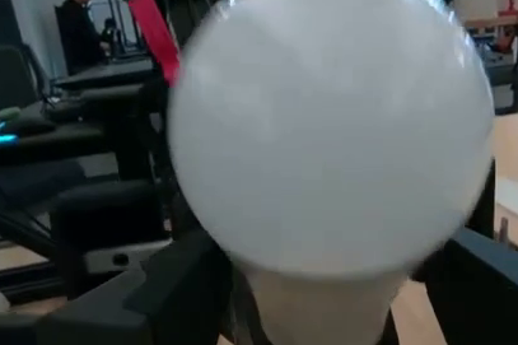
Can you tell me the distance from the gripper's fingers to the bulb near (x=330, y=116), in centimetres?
That's about 5 cm.

